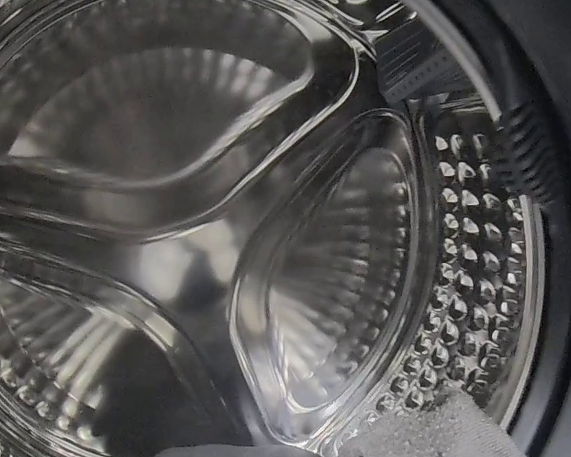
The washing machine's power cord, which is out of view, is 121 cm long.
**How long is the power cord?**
The power cord is 121 cm long.

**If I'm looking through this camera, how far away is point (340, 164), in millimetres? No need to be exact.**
339 mm

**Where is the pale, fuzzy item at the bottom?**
In the drum.

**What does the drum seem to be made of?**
Shiny metal, likely steel.

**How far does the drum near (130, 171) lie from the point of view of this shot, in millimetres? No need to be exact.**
285 mm

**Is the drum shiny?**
Yes, it is.

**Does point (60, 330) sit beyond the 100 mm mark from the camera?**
yes

